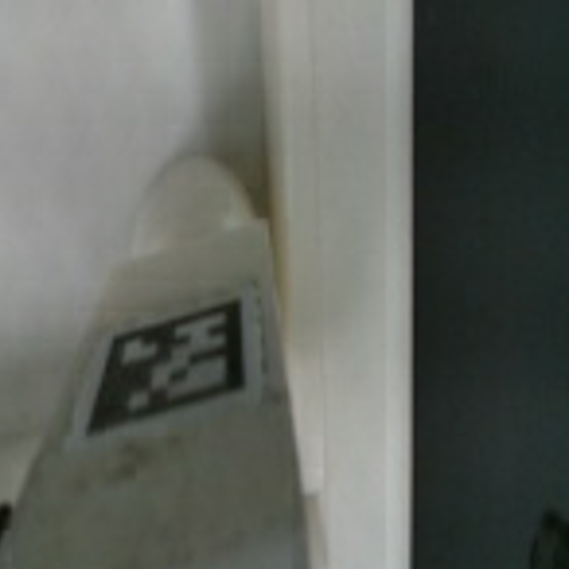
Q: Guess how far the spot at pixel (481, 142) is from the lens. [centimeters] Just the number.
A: 16.1
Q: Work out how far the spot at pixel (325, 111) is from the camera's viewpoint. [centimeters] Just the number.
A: 12.3
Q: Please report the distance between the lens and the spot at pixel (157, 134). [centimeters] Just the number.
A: 14.1
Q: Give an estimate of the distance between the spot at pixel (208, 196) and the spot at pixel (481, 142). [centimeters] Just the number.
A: 7.2
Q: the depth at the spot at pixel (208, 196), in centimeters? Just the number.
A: 13.5
